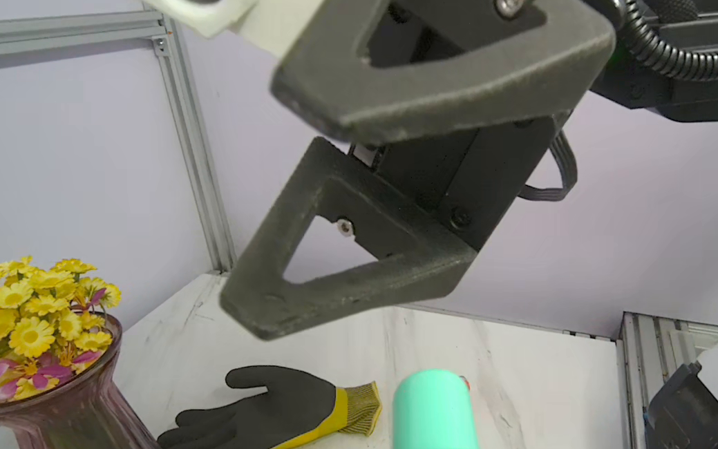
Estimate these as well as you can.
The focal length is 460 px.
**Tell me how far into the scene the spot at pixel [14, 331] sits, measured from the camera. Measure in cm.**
33.6 centimetres

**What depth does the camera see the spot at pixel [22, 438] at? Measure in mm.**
376 millimetres

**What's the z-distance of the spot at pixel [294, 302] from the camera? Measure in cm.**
12.0 centimetres

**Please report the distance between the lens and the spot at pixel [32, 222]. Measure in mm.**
671 millimetres

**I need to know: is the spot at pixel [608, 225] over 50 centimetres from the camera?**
yes

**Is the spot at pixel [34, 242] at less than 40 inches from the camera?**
yes

